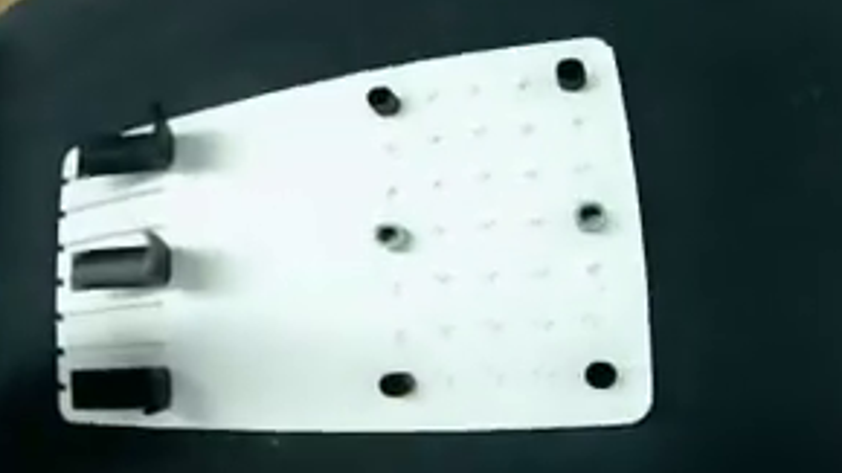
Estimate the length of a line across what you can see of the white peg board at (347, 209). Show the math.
True size ≈ 15.6 cm
Edge pixels: (342, 79), (358, 430)
Size in the image = √((358 − 342)² + (430 − 79)²) = 351 px
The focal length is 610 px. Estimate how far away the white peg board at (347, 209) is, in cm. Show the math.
Depth = focal length × true size / size in the image = 610 × 15.6 / 351 = 27.1 cm
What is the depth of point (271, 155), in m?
0.278
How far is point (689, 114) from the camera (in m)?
0.213
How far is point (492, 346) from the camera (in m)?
0.233
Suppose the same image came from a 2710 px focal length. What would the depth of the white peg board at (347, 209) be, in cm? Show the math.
Depth = focal length × true size / size in the image = 2710 × 15.6 / 351 = 120.4 cm
